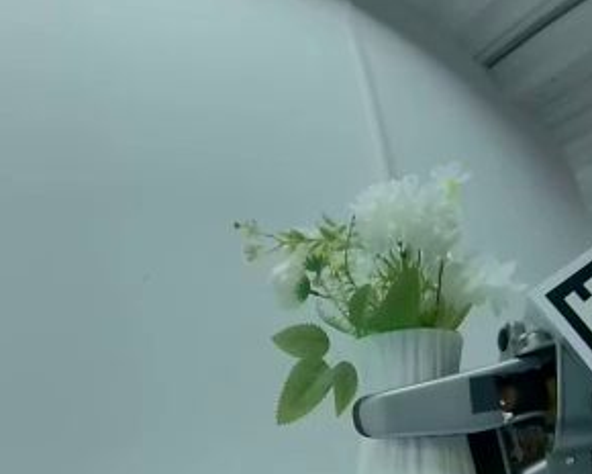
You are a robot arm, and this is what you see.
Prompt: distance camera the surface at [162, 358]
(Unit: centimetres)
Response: 30.0

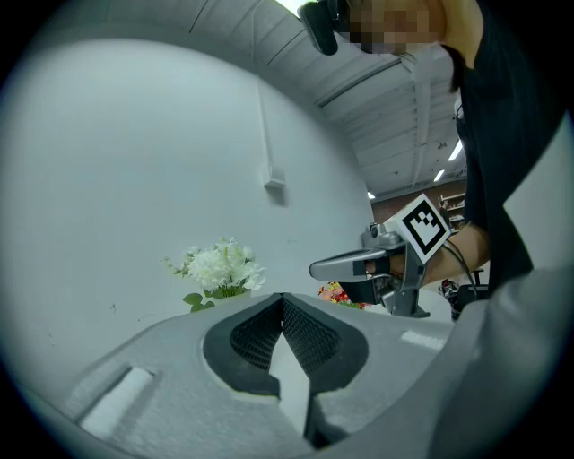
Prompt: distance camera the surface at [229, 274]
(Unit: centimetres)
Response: 18.6

